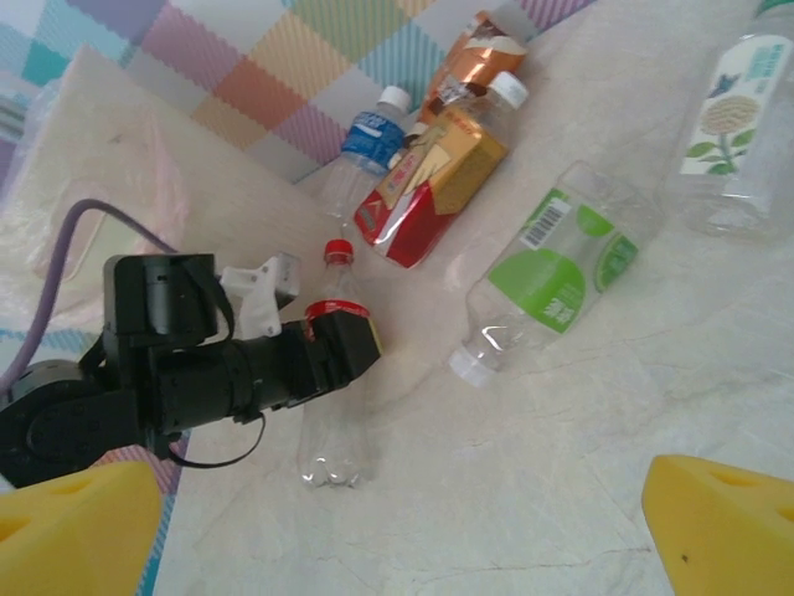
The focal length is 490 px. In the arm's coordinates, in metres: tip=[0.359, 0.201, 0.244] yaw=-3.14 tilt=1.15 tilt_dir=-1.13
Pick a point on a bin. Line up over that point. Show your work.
Bin: at (101, 174)
Going straight down, the gripper lands at: (724, 537)
Offset right in the picture: about -0.291 m
Offset up in the picture: about 0.258 m
Picture right, in the arm's axes = (cos(yaw), sin(yaw)) = (cos(-3.14), sin(-3.14)) = (-1.000, -0.002)
Picture up, in the arm's axes = (-sin(yaw), cos(yaw)) = (0.002, -1.000)
Move = offset right * picture right + offset up * picture up = -0.291 * (-1.000, -0.002) + 0.258 * (0.002, -1.000) = (0.292, -0.257) m
New position = tip + move = (0.359, 0.201) + (0.292, -0.257) = (0.651, -0.056) m
Length of the move = sqrt(0.292^2 + (-0.257)^2) = 0.389 m
Already lined up (within 0.02 m)? 0.389 >= 0.02, so no
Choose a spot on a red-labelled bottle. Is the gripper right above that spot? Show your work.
Red-labelled bottle: at (329, 428)
Going straight down, the gripper lands at: (724, 537)
Offset right in the picture: about -0.279 m
Offset up in the picture: about 0.101 m
Picture right, in the arm's axes = (cos(yaw), sin(yaw)) = (cos(-3.14), sin(-3.14)) = (-1.000, -0.002)
Picture up, in the arm's axes = (-sin(yaw), cos(yaw)) = (0.002, -1.000)
Move = offset right * picture right + offset up * picture up = -0.279 * (-1.000, -0.002) + 0.101 * (0.002, -1.000) = (0.279, -0.100) m
New position = tip + move = (0.359, 0.201) + (0.279, -0.100) = (0.638, 0.101) m
Length of the move = sqrt(0.279^2 + (-0.100)^2) = 0.296 m
Lined up (within 0.02 m)? 0.296 >= 0.02, so no
